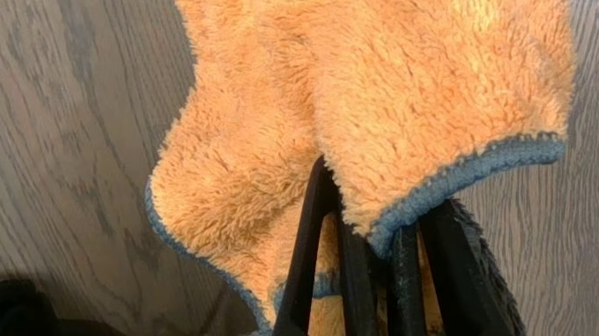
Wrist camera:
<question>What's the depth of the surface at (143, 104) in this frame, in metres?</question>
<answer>Roughly 0.468 m.</answer>
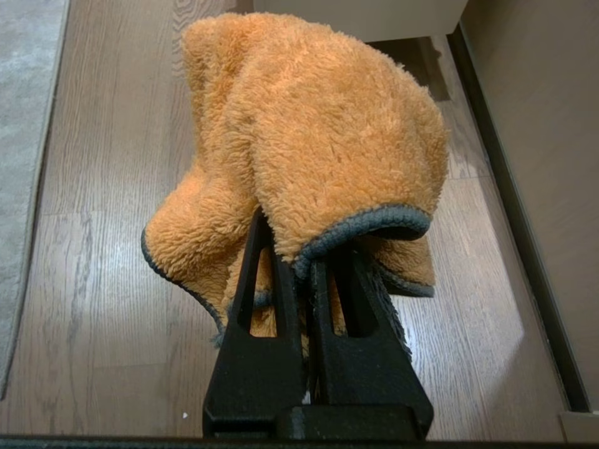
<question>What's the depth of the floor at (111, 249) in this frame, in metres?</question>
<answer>Roughly 0.729 m.</answer>
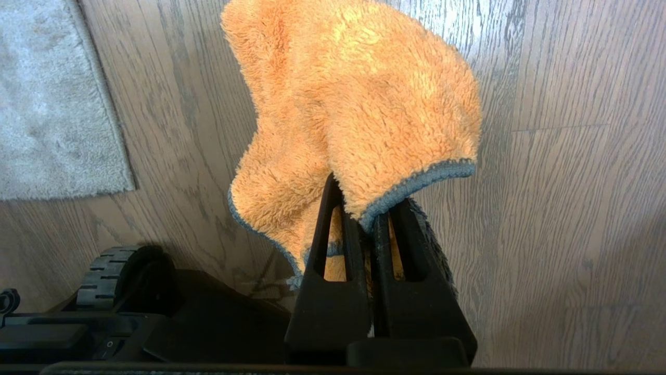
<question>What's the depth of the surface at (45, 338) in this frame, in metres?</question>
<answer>Roughly 0.340 m.</answer>
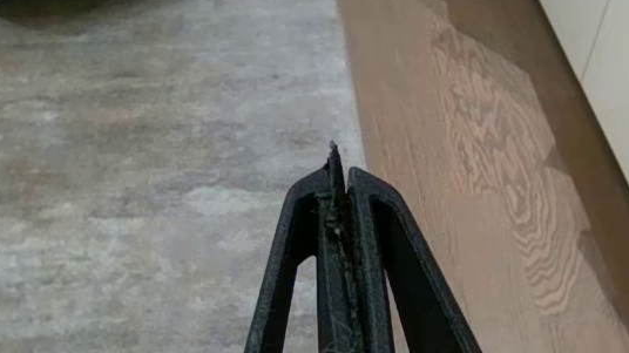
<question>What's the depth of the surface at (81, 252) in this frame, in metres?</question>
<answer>Roughly 1.466 m.</answer>
